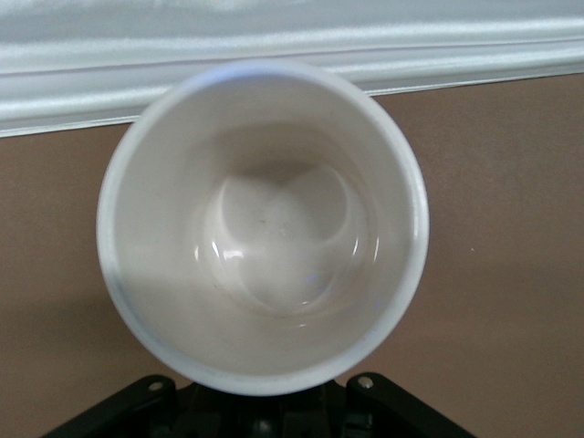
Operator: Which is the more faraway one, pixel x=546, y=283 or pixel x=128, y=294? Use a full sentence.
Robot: Of pixel x=546, y=283 and pixel x=128, y=294, the more distant from the viewpoint is pixel x=546, y=283.
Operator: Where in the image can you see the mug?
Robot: x=262, y=228
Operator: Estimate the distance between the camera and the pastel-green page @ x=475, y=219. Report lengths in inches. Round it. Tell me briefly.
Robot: This photo doesn't show any pastel-green page.
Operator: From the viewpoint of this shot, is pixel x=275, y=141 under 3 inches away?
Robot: no
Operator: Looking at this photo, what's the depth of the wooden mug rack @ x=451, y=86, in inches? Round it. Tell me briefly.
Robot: I don't see a wooden mug rack.
